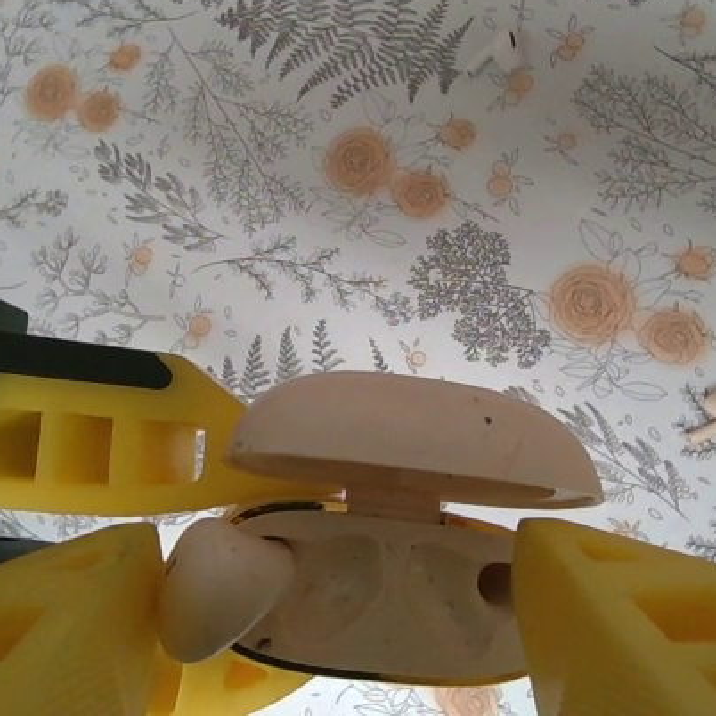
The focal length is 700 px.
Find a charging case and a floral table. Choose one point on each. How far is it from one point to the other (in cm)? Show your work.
Charging case: pixel (398, 449), depth ≈ 8.7 cm
Floral table: pixel (289, 130), depth ≈ 41.1 cm
Gap across the image ≈ 11.8 cm
Depth gap = 41.1 − 8.7 = 32.4 cm
Distance = √(gap across the image² + depth gap²) = √(11.8² + 32.4²) = 34.5 cm
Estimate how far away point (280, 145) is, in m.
0.410
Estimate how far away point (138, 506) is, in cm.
10.5
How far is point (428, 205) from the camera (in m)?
0.382
